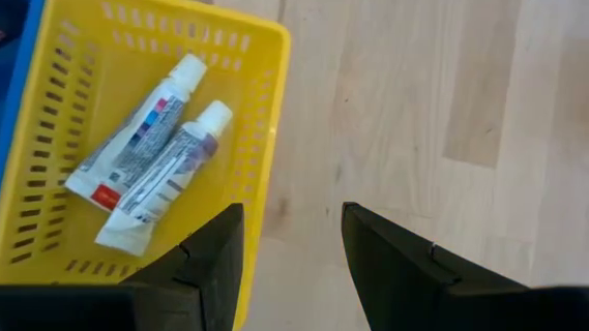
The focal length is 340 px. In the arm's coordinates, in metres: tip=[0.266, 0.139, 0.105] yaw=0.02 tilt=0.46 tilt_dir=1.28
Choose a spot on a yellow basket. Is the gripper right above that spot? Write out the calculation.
Yellow basket: pixel (273, 126)
Going straight down, the gripper lands at: (265, 206)
Offset right in the image ≈ 0.004 m
Offset up in the image ≈ 0.038 m
Image right, in the arm's axes = (cos(yaw), sin(yaw)) = (cos(0.02), sin(0.02)) = (1.000, 0.020)
Image up, in the arm's axes = (-sin(yaw), cos(yaw)) = (-0.020, 1.000)
Move = offset right * image right + offset up * image up = 0.004 * (1.000, 0.020) + 0.038 * (-0.020, 1.000) = (0.003, 0.038) m
Goal = tip + move = (0.266, 0.139) + (0.003, 0.038) = (0.269, 0.177) m
Distance to move = sqrt(0.003^2 + 0.038^2) = 0.038 m
Lined up (within 0.02 m)? 0.038 >= 0.02, so no
